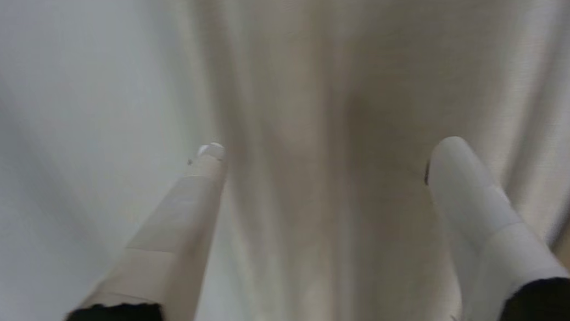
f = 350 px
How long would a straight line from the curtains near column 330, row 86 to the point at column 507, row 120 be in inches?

About 3.5 inches, straight-line.

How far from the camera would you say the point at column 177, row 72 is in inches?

About 7.0 inches from the camera.

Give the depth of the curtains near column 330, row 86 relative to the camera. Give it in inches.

Close to 6.8 inches.

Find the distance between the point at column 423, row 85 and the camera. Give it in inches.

Depth: 6.6 inches.

